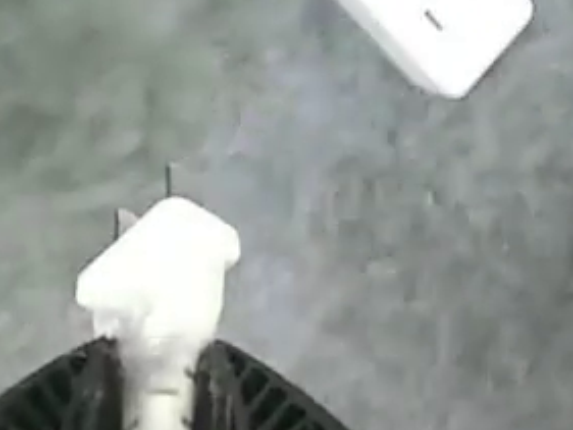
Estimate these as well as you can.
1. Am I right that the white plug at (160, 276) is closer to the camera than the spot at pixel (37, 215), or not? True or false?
true
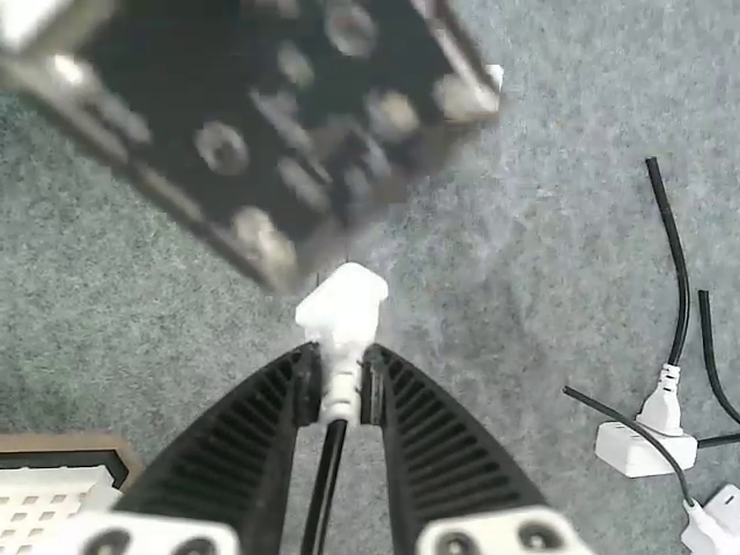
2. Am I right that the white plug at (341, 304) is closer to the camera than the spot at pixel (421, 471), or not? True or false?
false
